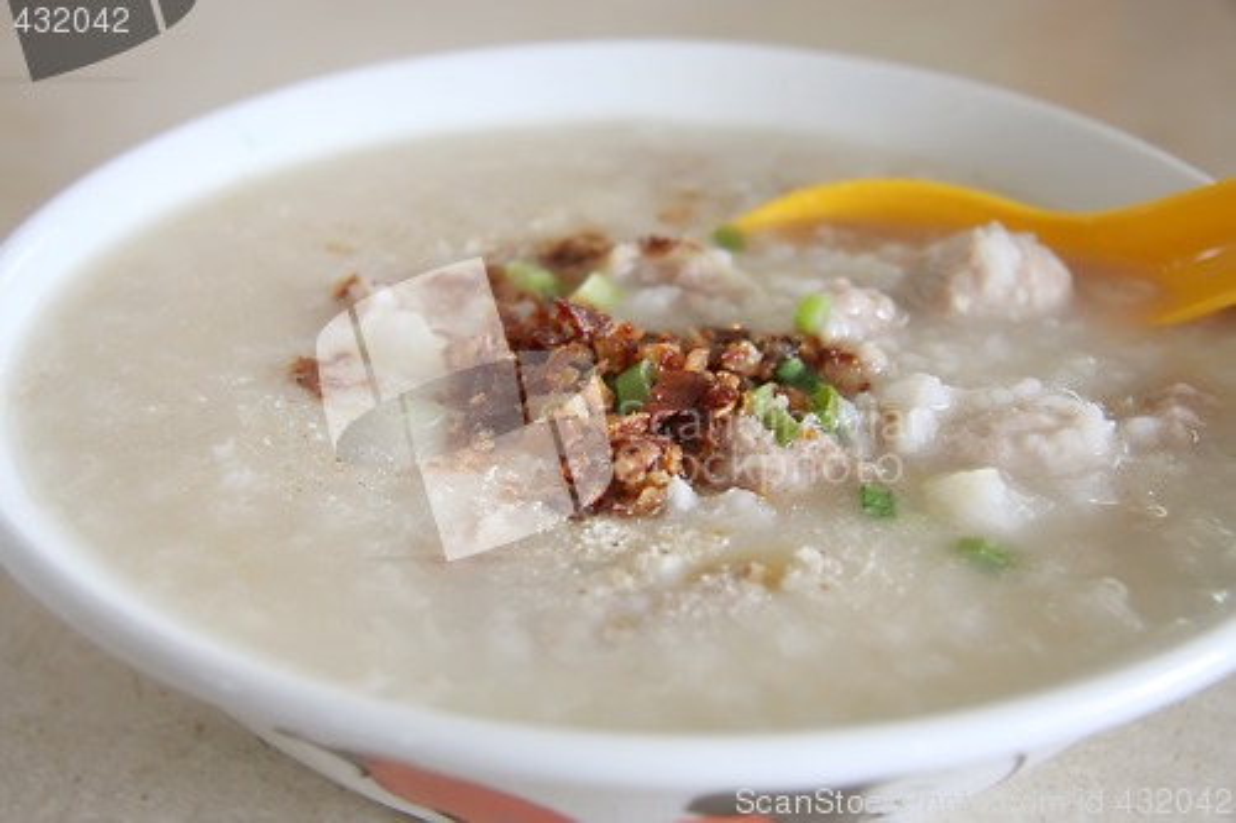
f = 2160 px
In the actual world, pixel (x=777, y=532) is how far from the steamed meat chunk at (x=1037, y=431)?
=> 47 mm
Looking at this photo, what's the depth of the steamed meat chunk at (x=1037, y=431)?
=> 344 mm
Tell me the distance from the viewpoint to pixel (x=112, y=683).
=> 361 mm
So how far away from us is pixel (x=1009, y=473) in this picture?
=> 343 mm
